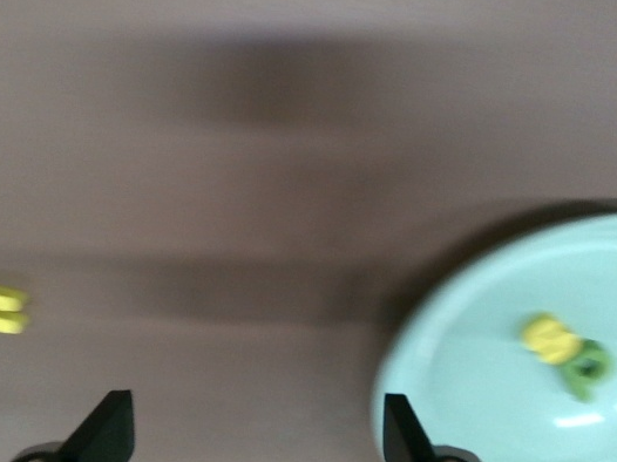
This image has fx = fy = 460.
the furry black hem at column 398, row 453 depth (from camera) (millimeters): Furry black hem not found.
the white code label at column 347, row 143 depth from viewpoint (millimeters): White code label not found.
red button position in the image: Not in the image.
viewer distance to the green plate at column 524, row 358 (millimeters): 231
